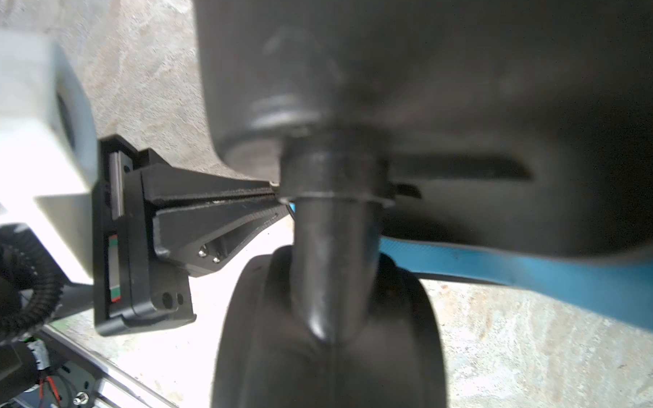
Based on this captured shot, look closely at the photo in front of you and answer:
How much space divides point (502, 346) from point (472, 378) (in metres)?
0.04

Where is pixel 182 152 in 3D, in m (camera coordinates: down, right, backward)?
(-0.055, -0.168, -0.279)

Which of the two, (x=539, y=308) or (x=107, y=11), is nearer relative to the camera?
(x=539, y=308)

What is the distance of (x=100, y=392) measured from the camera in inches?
11.61

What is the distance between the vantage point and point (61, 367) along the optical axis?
0.955 ft

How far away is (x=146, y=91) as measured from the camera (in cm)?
28.5

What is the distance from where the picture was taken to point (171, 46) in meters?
0.28

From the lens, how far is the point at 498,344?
9.21 inches

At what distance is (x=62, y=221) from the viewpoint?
9.1cm

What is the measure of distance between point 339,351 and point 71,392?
0.46m

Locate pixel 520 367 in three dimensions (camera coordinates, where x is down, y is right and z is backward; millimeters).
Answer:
(146, 185, -231)

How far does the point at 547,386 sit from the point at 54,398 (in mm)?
577

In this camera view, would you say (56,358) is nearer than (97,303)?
No

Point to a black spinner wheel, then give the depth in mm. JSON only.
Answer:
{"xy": [328, 348], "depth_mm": 50}

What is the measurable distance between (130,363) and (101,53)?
1.194ft

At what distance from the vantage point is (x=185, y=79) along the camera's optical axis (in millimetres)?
279

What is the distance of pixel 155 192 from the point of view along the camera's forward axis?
123 millimetres

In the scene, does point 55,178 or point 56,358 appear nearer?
point 55,178
